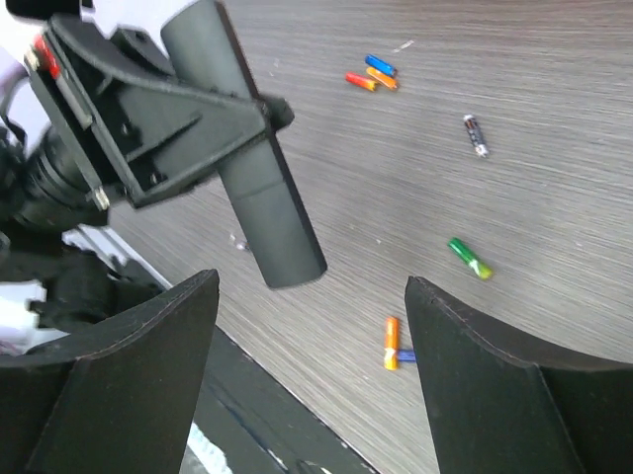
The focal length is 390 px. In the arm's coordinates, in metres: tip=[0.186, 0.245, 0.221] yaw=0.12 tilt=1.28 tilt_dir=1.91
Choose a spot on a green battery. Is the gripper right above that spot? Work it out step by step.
Green battery: at (469, 257)
Where the gripper would land: (462, 330)
Gap right in the picture ≈ 0.015 m
Gap up in the picture ≈ 0.056 m
Picture right, in the arm's axes = (cos(yaw), sin(yaw)) = (cos(0.12), sin(0.12)) = (0.993, 0.120)
Picture up, in the arm's axes = (-sin(yaw), cos(yaw)) = (-0.120, 0.993)
Move = gap right × picture right + gap up × picture up = 0.015 × (0.993, 0.120) + 0.056 × (-0.120, 0.993) = (0.008, 0.057) m
New position = tip + move = (0.186, 0.245) + (0.008, 0.057) = (0.194, 0.302) m
Length of the move = √(0.008² + 0.057²) = 0.058 m
Lined up (within 0.02 m)? 0.058 ≥ 0.02, so no
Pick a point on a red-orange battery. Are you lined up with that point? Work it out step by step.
Red-orange battery: at (357, 79)
Where the gripper would land: (462, 330)
Gap right in the picture ≈ -0.074 m
Gap up in the picture ≈ 0.268 m
Picture right, in the arm's axes = (cos(yaw), sin(yaw)) = (cos(0.12), sin(0.12)) = (0.993, 0.120)
Picture up, in the arm's axes = (-sin(yaw), cos(yaw)) = (-0.120, 0.993)
Move = gap right × picture right + gap up × picture up = -0.074 × (0.993, 0.120) + 0.268 × (-0.120, 0.993) = (-0.106, 0.257) m
New position = tip + move = (0.186, 0.245) + (-0.106, 0.257) = (0.080, 0.502) m
Length of the move = √((-0.106)² + 0.257²) = 0.278 m
Lined up (within 0.02 m)? 0.278 ≥ 0.02, so no
